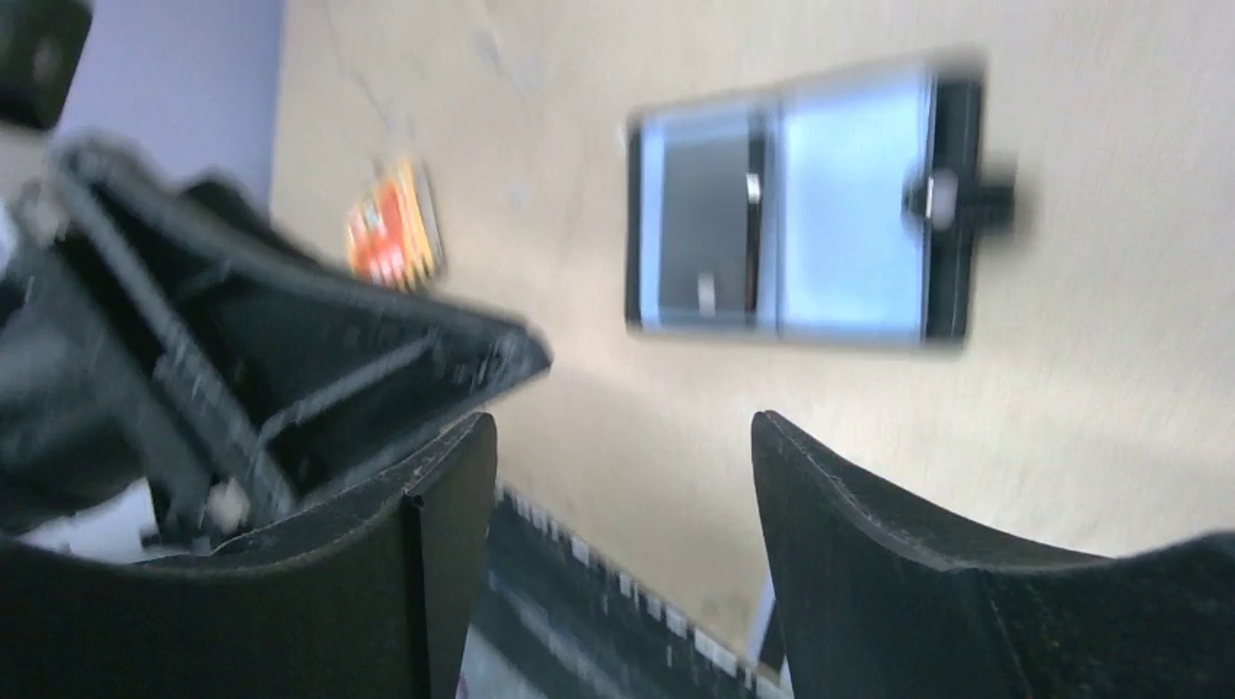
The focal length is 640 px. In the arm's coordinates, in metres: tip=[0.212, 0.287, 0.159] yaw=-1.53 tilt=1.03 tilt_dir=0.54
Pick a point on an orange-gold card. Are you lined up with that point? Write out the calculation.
Orange-gold card: at (392, 229)
Where the gripper would land if it went straight down: (847, 383)
Offset right in the image ~ -0.315 m
Offset up in the image ~ 0.094 m
Image right, in the arm's axes = (cos(yaw), sin(yaw)) = (cos(-1.53), sin(-1.53)) = (0.041, -0.999)
Image up, in the arm's axes = (-sin(yaw), cos(yaw)) = (0.999, 0.041)
Move = offset right * image right + offset up * image up = -0.315 * (0.041, -0.999) + 0.094 * (0.999, 0.041) = (0.081, 0.319) m
Goal = tip + move = (0.212, 0.287) + (0.081, 0.319) = (0.293, 0.606) m
Length of the move = sqrt(0.081**2 + 0.319**2) = 0.329 m
Lined up (within 0.02 m)? 0.329 >= 0.02, so no
